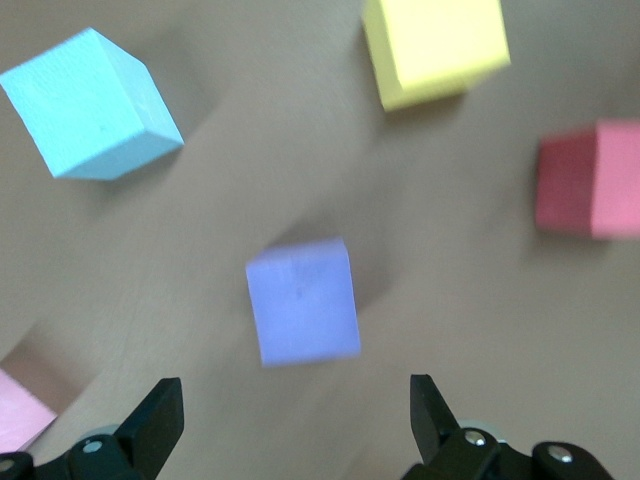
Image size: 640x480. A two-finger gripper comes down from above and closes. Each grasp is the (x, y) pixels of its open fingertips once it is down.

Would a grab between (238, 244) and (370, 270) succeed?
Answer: Yes

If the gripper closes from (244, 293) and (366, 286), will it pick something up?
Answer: Yes

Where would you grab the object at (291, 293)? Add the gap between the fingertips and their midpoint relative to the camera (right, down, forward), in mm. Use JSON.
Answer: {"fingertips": [[245, 303], [367, 285]], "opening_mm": 82, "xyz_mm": [-11, 35, 256]}

